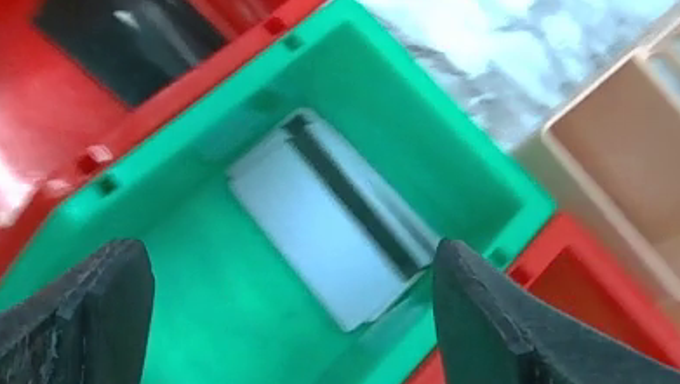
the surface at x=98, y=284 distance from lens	12 centimeters.
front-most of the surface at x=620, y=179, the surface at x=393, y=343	The surface at x=393, y=343.
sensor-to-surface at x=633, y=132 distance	33 centimeters.
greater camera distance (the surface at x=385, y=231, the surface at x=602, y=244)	The surface at x=385, y=231.
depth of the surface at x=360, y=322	33 centimeters.
